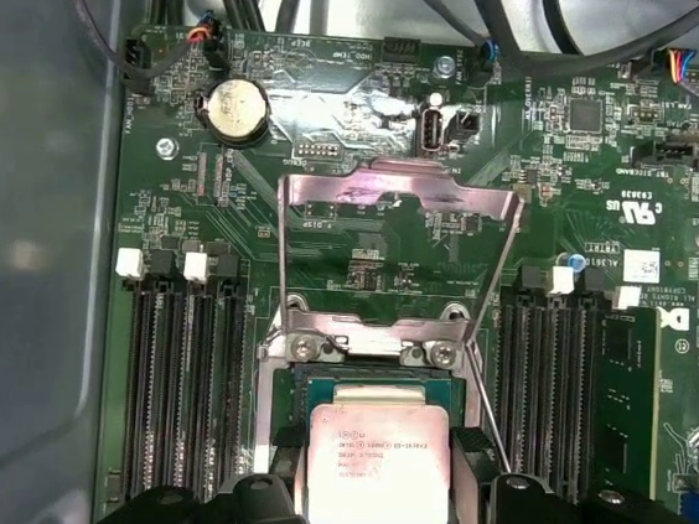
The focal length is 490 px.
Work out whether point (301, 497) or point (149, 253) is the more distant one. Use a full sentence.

Measured from the camera, the farther of point (301, 497) and point (149, 253) is point (149, 253).

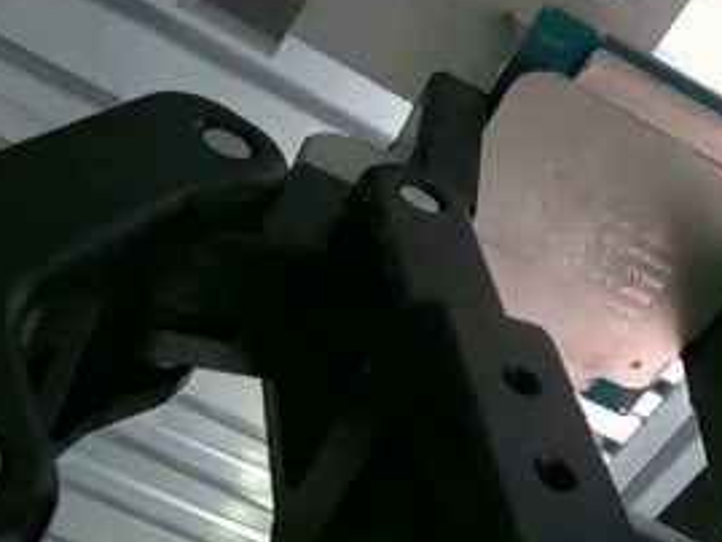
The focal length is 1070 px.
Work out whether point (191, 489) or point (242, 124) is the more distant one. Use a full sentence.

Measured from the camera, the farther of point (191, 489) and point (242, 124) is point (191, 489).

